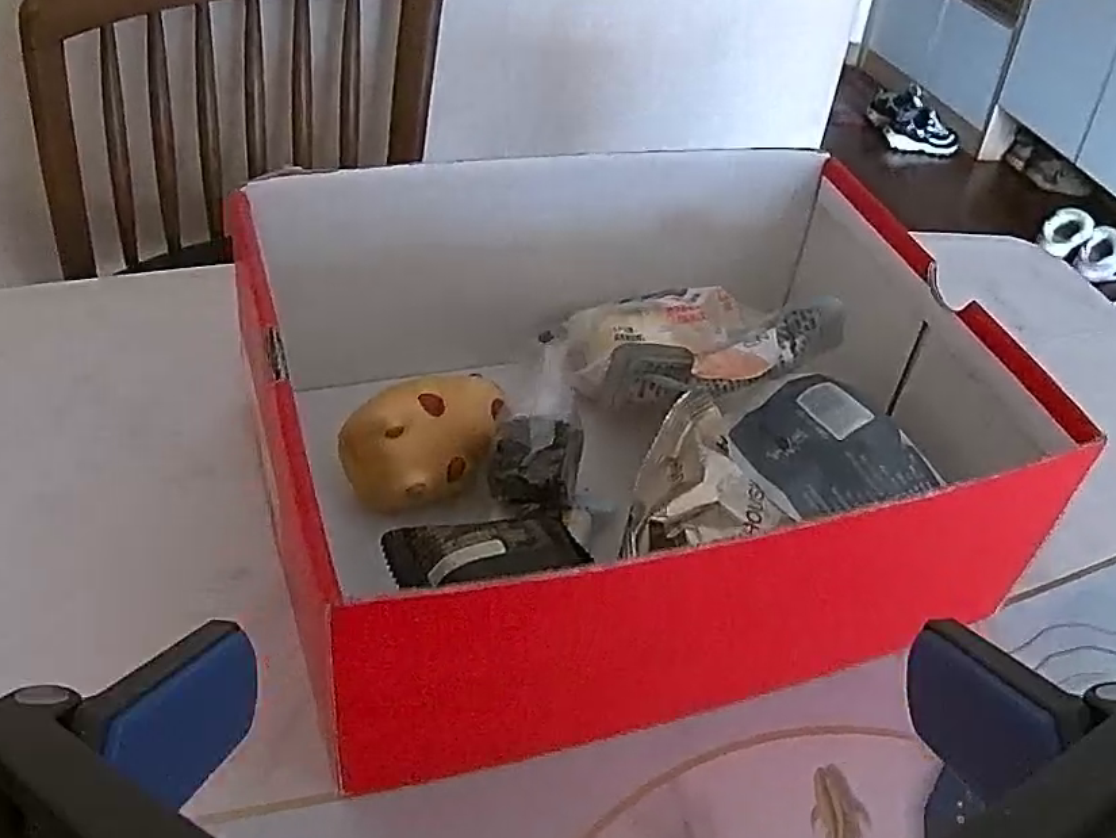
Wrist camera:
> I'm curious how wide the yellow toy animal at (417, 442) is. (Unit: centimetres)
6 centimetres
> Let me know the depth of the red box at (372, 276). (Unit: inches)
17 inches
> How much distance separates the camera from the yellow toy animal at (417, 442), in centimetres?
37 centimetres
